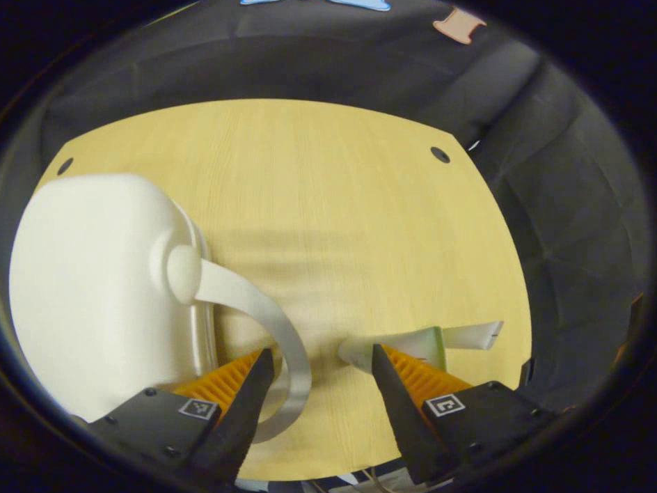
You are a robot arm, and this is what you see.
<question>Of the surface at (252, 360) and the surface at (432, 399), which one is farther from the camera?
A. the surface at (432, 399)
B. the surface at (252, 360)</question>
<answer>B</answer>
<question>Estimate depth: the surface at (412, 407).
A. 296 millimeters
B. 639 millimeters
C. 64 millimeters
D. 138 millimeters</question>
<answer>C</answer>
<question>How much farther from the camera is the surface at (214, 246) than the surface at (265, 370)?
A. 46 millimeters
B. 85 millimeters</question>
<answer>B</answer>
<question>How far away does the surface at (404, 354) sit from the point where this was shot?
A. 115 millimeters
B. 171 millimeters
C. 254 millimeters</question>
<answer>A</answer>
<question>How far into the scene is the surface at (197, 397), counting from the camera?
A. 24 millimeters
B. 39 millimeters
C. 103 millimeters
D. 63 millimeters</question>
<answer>D</answer>
